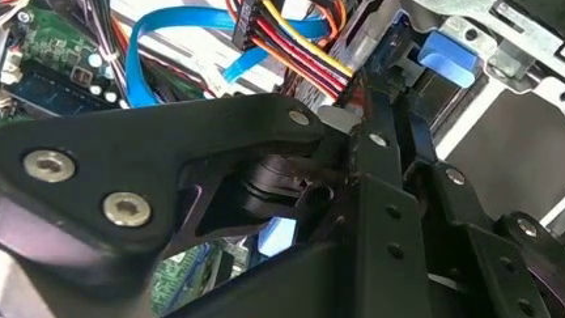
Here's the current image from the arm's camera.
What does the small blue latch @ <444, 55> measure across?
1.0 centimeters

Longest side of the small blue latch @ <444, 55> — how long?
1.6 centimeters

